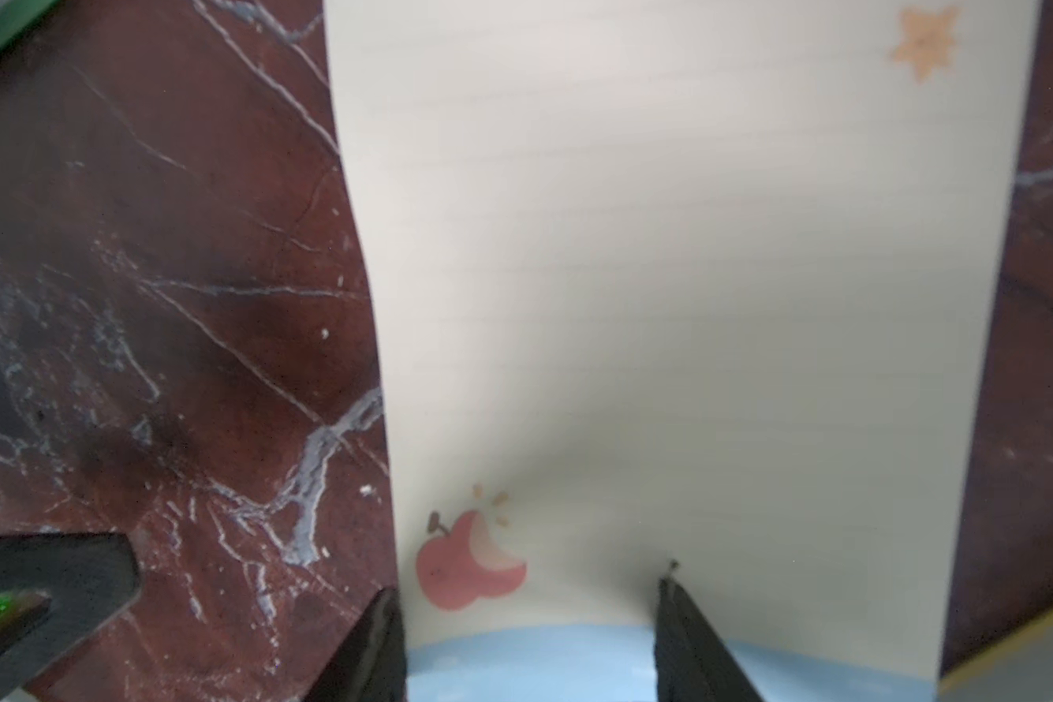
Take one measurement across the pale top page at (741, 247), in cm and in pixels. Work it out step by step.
Actual size ~ 10.6 cm
Endpoints: (358, 226), (997, 262)
Apparent size = sqrt((997 - 358)**2 + (262 - 226)**2) = 640 px
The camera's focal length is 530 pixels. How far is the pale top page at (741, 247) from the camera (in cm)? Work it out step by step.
Distance from the camera = focal length * actual size / apparent size = 530 * 10.6 / 640 = 8.8 cm
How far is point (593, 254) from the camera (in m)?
0.09
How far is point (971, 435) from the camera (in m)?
0.09
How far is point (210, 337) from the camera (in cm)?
12.5
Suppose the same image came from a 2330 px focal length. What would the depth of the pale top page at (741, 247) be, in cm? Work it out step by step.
Distance from the camera = focal length * actual size / apparent size = 2330 * 10.6 / 640 = 38.6 cm
